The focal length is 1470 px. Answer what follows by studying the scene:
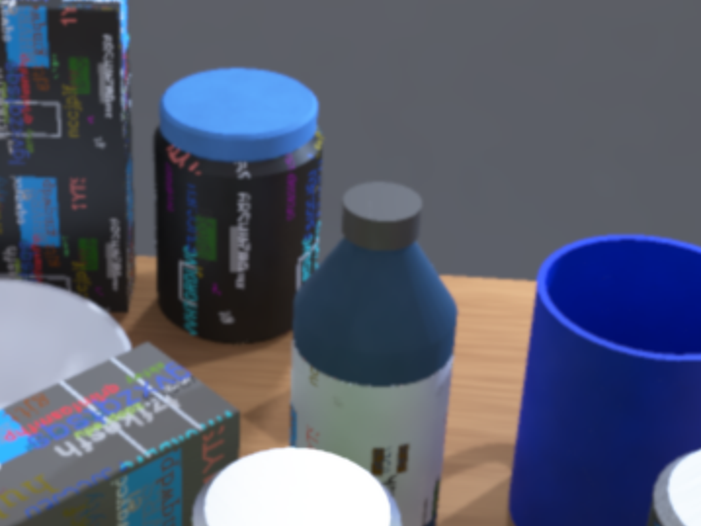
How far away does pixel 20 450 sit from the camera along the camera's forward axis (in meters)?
0.55

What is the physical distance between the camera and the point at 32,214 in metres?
0.73

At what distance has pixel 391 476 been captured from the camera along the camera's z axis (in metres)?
0.59

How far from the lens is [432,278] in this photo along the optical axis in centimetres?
57.6

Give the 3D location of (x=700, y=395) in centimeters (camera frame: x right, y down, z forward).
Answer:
(13.0, 5.0, 57.3)

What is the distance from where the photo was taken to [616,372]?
57.0 centimetres

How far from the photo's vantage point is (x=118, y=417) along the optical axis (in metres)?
0.57

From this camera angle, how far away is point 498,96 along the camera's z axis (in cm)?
288.3

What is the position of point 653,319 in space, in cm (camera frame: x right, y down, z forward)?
(13.0, 2.4, 65.4)

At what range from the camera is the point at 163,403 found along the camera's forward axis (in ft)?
1.91

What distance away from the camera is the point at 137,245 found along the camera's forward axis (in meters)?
2.35
